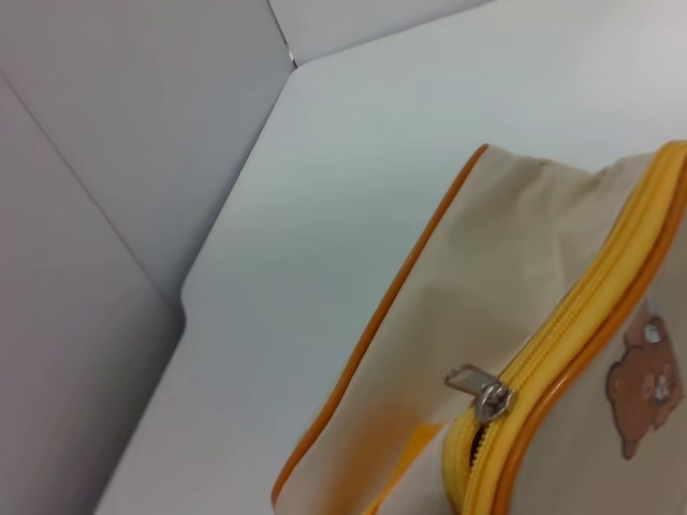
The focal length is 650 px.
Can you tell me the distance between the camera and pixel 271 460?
1.170 ft

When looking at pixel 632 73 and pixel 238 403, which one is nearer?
pixel 238 403

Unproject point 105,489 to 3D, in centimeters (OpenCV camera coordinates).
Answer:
(-13.5, 13.5, 38.8)

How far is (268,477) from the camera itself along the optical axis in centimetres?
34.8

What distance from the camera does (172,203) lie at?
0.53 meters

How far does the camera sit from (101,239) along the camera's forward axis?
17.83 inches

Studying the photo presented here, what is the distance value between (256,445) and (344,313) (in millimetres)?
103

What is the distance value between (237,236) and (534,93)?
0.893 ft

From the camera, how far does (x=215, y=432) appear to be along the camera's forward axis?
38.7cm

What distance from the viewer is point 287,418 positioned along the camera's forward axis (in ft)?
1.23

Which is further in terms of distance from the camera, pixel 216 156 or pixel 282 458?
pixel 216 156

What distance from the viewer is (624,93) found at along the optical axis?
1.621 feet

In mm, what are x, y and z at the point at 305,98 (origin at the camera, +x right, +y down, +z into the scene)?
(-34, -178, 717)

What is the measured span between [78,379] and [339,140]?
0.32 metres

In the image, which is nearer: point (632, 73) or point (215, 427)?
point (215, 427)

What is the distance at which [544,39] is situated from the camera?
0.61 metres

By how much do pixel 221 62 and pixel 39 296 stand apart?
33.2 cm
